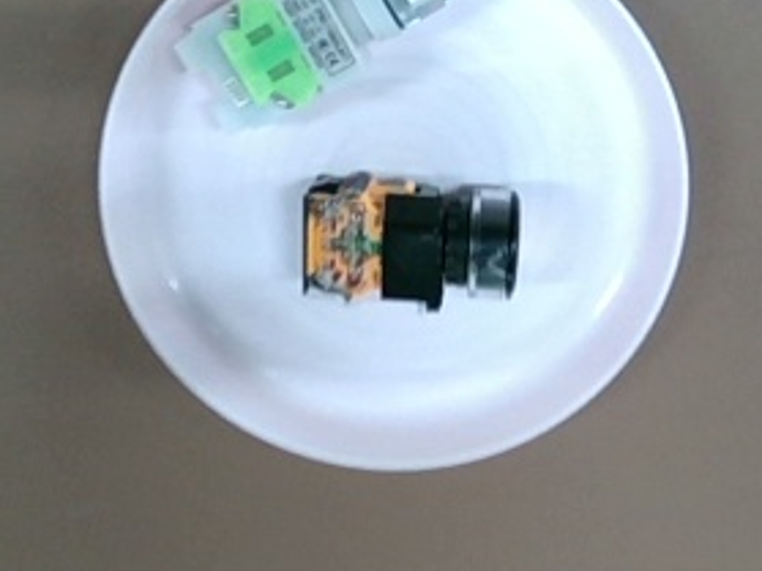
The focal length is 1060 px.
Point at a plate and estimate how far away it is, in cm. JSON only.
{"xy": [533, 88], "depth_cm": 33.8}
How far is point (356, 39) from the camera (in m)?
0.313
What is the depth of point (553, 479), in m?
0.382
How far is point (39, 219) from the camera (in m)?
0.354
